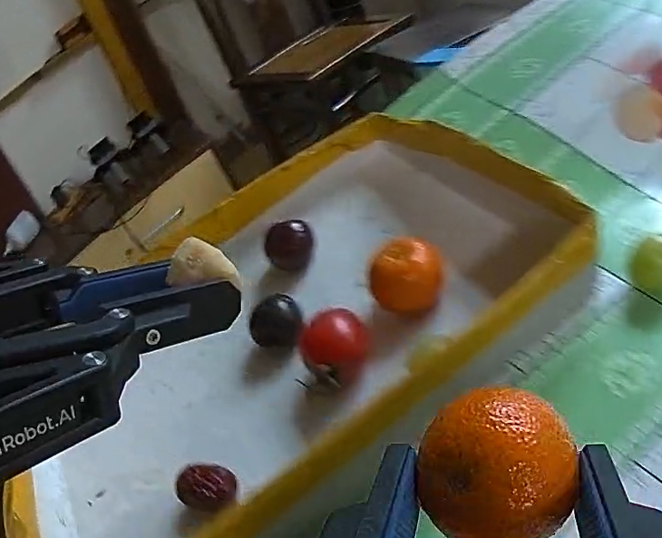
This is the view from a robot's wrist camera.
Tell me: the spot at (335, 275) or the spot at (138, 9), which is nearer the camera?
The spot at (335, 275)
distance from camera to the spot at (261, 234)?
About 35.2cm
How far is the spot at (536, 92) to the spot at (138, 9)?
About 181.9cm
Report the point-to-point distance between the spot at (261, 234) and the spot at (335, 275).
About 7.1cm
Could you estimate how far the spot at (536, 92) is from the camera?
About 33.4cm
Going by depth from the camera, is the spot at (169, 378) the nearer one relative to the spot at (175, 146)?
Yes
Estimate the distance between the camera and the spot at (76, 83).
About 179.9cm
